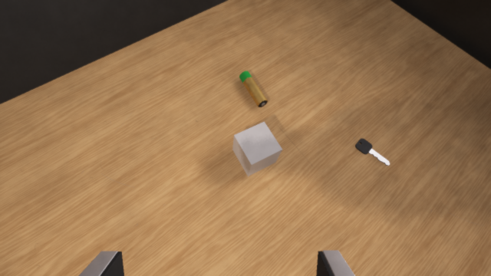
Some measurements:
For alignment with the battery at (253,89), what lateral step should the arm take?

right 2.9 centimeters

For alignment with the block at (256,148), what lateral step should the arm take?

right 2.9 centimeters

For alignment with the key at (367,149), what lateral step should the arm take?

right 20.5 centimeters

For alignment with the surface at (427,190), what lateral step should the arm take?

right 28.3 centimeters

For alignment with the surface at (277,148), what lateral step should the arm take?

right 5.6 centimeters

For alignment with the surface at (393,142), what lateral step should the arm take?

right 25.1 centimeters

